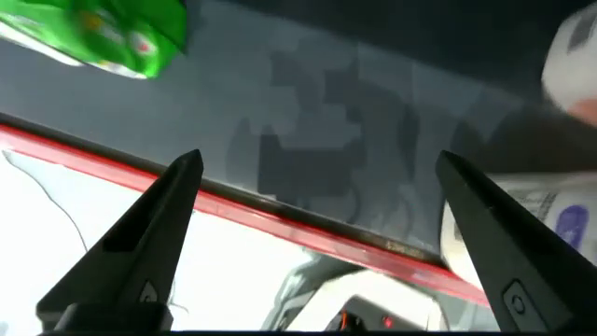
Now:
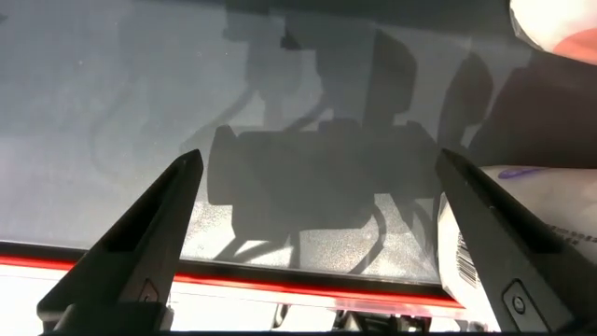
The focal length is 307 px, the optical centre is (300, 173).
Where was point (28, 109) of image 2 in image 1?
[206, 78]
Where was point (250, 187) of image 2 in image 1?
[341, 161]
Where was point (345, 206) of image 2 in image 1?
[405, 189]
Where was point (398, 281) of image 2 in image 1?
[434, 254]
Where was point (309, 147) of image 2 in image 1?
[387, 142]
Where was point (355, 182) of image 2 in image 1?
[415, 174]
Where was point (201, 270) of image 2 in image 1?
[293, 213]
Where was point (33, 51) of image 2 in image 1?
[219, 43]
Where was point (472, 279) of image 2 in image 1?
hidden
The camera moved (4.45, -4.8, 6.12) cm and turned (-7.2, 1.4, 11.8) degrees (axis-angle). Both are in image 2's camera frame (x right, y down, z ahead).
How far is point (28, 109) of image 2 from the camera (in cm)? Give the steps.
Same point in image 1: (206, 78)
Lens distortion: small
Corrected for the turn = (206, 78) rotated by (7.2, -1.4, -11.8) degrees = (171, 57)
Parallax in x = 171 - 28 = 143 px
Pixels from centre = 171 - 300 = -129 px
Depth = (focal length * move right - pixels from centre * move ahead) / parallax = (307 * 4.45 - (-129) * 6.12) / 143 = (1366.15 - (-789.48)) / 143 = 2155.63 / 143 = 15.1 cm
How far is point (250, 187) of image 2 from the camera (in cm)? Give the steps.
Same point in image 1: (341, 161)
Lens distortion: small
Corrected for the turn = (341, 161) rotated by (7.2, -1.4, -11.8) degrees = (327, 115)
Parallax in x = 327 - 250 = 77 px
Pixels from centre = 327 - 300 = 27 px
Depth = (focal length * move right - pixels from centre * move ahead) / parallax = (307 * 4.45 - 27 * 6.12) / 77 = (1366.15 - 165.24) / 77 = 1200.91 / 77 = 15.6 cm
